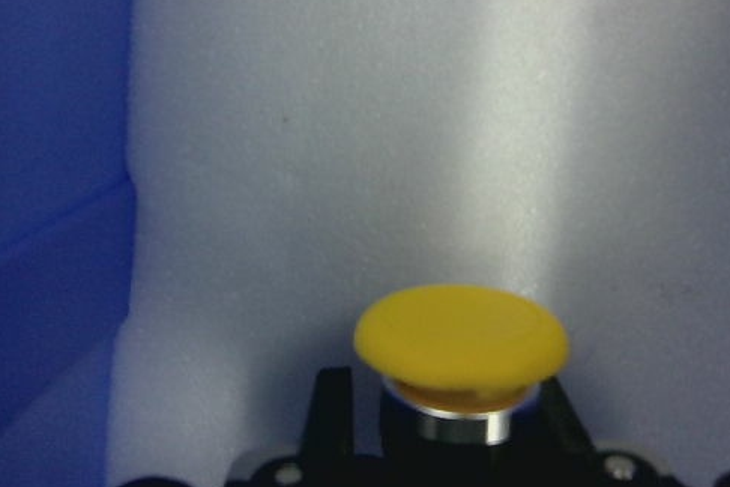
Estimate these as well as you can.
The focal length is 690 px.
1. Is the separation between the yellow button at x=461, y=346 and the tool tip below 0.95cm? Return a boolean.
False
